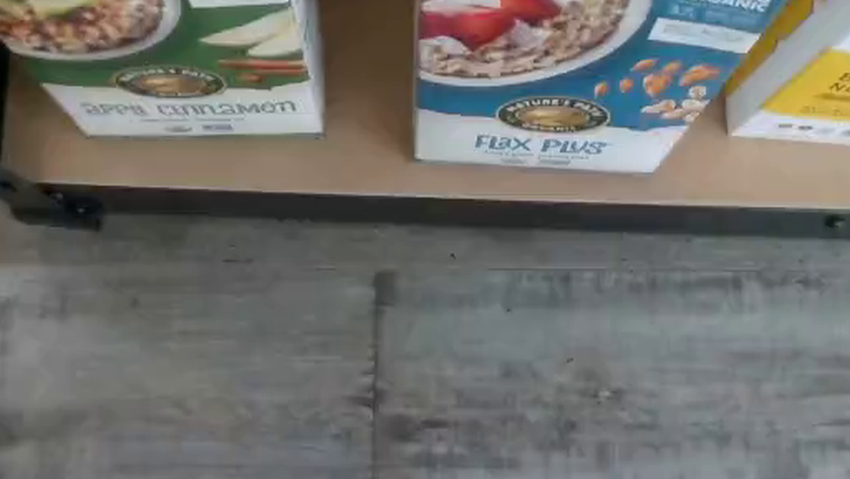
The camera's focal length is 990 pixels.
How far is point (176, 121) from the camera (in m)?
0.504
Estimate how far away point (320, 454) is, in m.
0.596
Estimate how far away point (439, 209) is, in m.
0.563
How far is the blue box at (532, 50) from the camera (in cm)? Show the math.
Real span ≈ 12.5 cm
Edges: (416, 50), (749, 50)
Span in pixels = 749 − 416 = 333 px
Distance = focal length × real span / span in pixels = 990 × 12.5 / 333 = 37.2 cm
